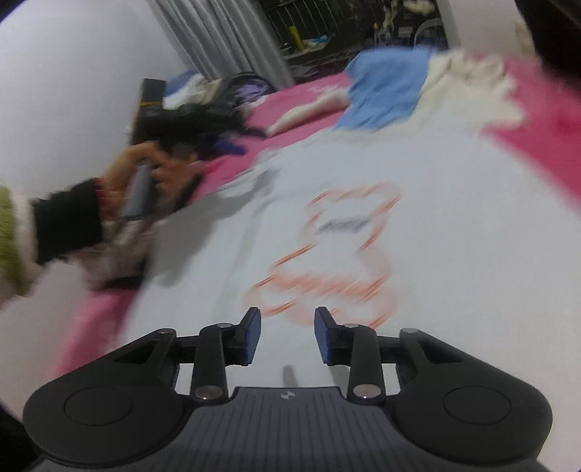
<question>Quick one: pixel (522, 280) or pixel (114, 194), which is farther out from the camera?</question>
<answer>My answer is pixel (114, 194).</answer>
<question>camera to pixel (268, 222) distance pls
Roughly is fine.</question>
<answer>About 33 cm.</answer>
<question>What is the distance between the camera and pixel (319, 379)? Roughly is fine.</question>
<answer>The depth is 18 cm.</answer>
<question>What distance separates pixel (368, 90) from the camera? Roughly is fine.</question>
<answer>Close to 44 cm.</answer>
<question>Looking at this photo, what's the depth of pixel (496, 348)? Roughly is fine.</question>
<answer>Pixel (496, 348) sits about 13 cm away.</answer>
